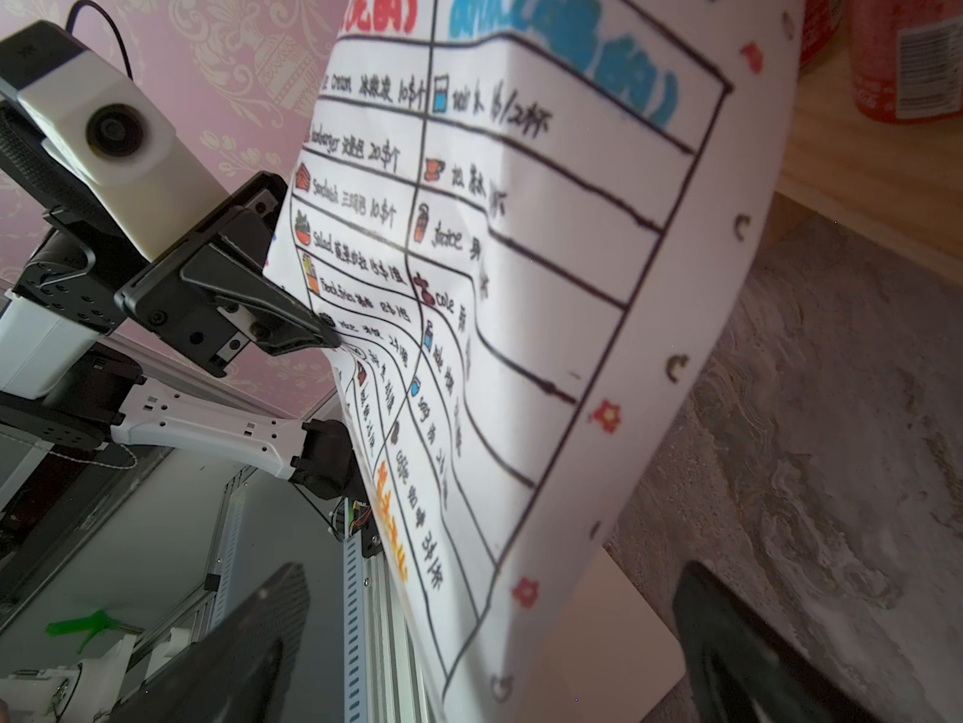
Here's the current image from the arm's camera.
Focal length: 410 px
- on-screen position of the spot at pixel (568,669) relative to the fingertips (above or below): below
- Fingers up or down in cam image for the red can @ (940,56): up
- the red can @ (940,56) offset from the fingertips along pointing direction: 11.9 centimeters
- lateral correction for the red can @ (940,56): 16.7 centimeters right
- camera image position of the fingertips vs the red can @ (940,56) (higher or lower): lower
